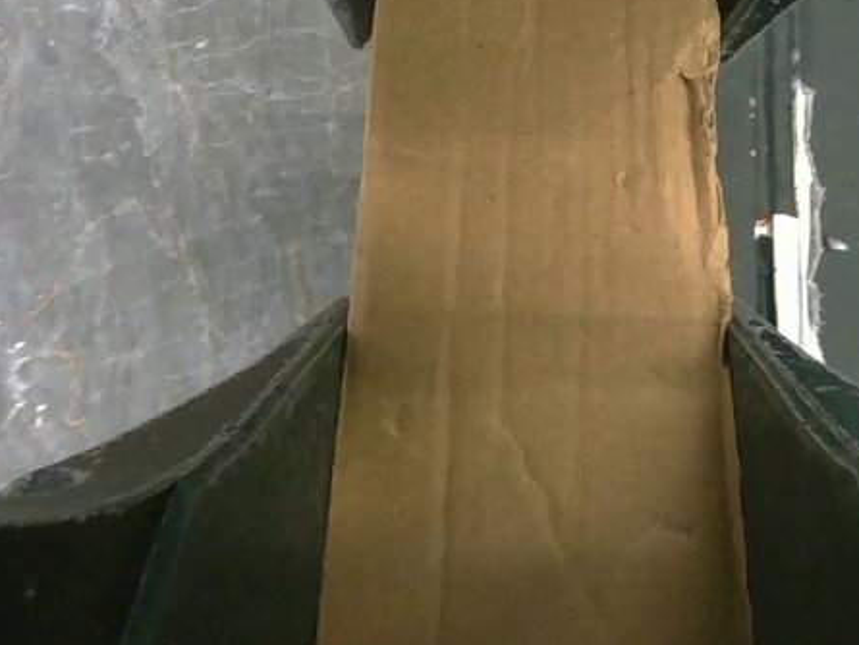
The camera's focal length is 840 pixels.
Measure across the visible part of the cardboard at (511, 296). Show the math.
Physical span ≈ 5.9 cm
Opposite edges: (352, 296), (728, 296)
Apparent span = 728 - 352 = 376 px
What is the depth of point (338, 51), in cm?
40.9
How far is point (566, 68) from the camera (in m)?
0.143
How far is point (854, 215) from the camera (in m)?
0.397
